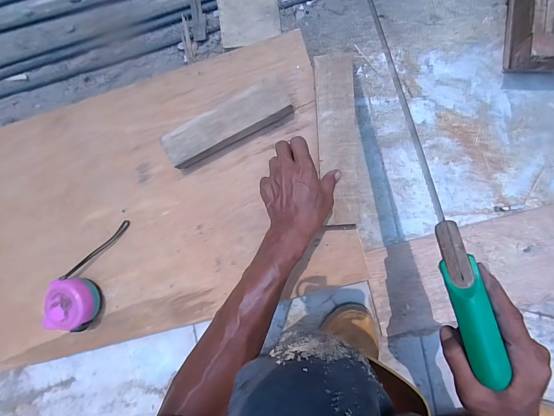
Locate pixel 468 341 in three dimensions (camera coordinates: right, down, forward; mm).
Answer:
(169, 117, 260)

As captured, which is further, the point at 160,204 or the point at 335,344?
the point at 160,204

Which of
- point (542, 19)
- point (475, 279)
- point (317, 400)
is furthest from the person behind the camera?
point (542, 19)

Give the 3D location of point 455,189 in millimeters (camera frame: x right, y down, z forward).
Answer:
(311, -33, 509)

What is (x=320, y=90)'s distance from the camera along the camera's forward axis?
16.99 inches

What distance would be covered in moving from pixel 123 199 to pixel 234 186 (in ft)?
0.633

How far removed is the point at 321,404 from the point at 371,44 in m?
0.546

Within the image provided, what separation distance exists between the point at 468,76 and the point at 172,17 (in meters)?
0.543

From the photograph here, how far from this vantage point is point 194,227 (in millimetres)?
507

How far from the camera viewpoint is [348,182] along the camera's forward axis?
42.9 cm

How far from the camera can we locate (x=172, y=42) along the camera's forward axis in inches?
22.38

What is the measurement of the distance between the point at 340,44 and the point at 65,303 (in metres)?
0.623

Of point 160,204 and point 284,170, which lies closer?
point 284,170

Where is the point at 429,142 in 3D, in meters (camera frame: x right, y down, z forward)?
(0.268, -0.114, 0.511)

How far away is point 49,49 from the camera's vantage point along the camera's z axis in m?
0.603

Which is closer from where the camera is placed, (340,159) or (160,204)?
(340,159)

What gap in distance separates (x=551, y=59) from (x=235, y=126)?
485 mm

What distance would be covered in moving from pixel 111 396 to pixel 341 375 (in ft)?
2.034

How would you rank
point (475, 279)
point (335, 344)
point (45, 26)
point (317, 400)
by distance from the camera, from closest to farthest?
point (317, 400)
point (335, 344)
point (475, 279)
point (45, 26)

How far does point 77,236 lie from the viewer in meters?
0.538

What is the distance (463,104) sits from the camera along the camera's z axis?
19.69 inches

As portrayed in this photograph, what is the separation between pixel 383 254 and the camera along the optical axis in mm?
521

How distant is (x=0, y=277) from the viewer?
57.6cm
